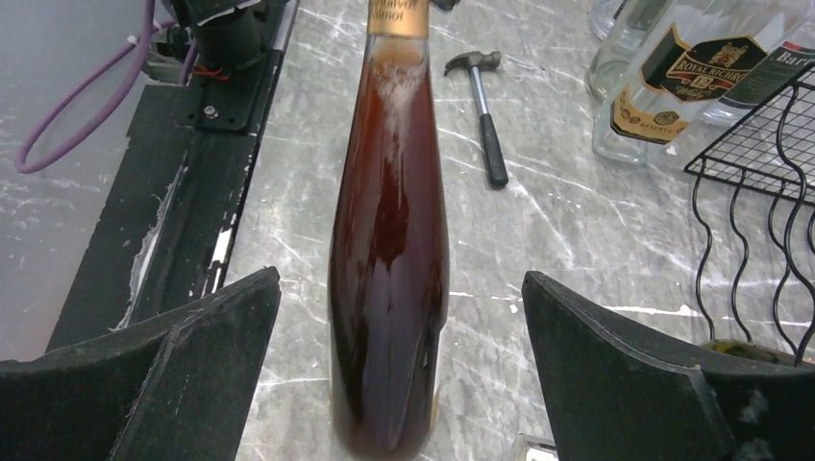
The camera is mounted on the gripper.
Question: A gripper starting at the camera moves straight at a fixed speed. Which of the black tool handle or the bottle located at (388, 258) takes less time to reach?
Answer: The bottle.

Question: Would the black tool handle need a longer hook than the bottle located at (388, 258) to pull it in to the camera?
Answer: Yes.

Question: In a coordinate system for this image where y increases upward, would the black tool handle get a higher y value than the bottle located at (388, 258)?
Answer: Yes.

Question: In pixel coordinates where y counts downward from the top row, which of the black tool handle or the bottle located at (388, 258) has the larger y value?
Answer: The bottle.

